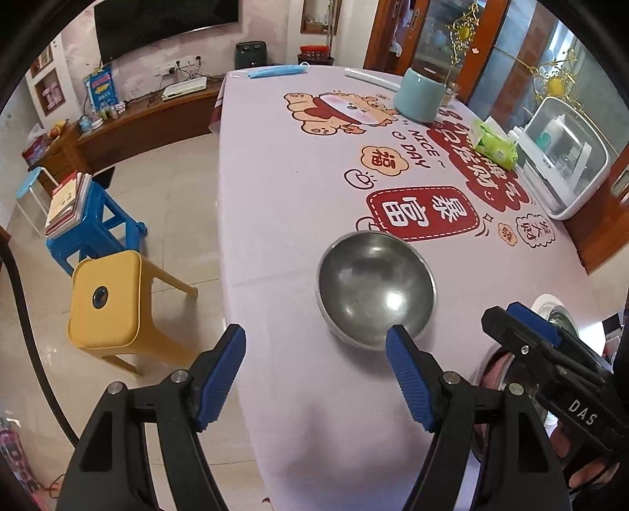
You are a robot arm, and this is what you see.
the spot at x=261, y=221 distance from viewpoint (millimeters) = 284
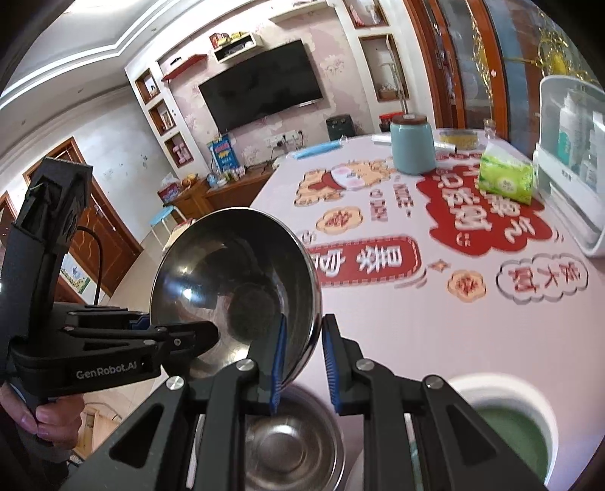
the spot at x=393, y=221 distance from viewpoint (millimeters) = 390
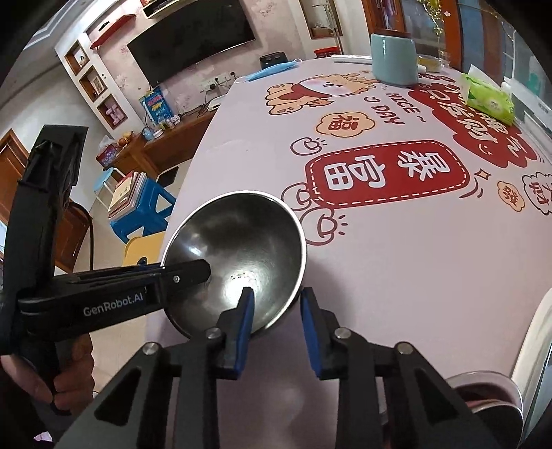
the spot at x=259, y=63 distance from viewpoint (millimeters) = 1417
